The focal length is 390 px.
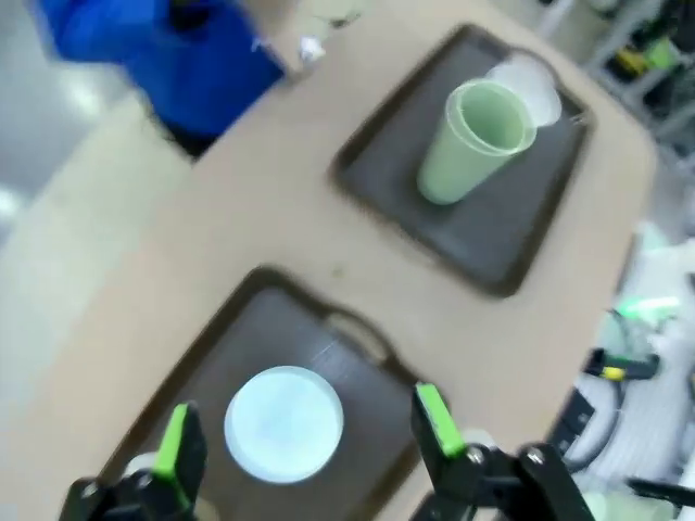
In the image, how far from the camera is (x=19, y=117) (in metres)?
1.255

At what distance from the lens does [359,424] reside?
434 millimetres

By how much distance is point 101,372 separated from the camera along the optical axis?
1.378ft

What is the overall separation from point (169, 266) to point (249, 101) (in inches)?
11.88

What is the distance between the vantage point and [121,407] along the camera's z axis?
1.359 ft

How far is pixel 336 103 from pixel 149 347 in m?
0.405

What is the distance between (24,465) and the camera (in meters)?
0.376

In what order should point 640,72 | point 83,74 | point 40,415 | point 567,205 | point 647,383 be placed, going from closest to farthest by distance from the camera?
point 40,415 < point 567,205 < point 647,383 < point 83,74 < point 640,72

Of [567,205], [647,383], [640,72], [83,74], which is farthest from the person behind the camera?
[640,72]

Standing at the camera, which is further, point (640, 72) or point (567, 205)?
point (640, 72)

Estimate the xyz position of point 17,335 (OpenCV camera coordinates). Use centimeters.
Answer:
(-121.0, 25.3, 112.1)

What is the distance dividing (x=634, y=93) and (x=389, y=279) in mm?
2032

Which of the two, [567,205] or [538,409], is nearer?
[538,409]

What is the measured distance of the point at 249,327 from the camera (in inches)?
17.56

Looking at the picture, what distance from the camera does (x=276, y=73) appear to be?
1.844 feet

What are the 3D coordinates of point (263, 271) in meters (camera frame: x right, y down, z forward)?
(-0.086, 0.003, 0.442)

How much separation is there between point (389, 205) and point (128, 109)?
134.6cm

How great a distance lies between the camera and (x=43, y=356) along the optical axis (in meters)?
1.127

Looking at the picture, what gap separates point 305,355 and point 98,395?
272 millimetres

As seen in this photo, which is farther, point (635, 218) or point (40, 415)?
point (635, 218)

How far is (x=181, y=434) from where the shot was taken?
0.109 metres

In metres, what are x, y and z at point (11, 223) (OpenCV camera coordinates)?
(-1.322, -0.185, 1.194)

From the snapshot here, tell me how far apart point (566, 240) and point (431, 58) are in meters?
0.337
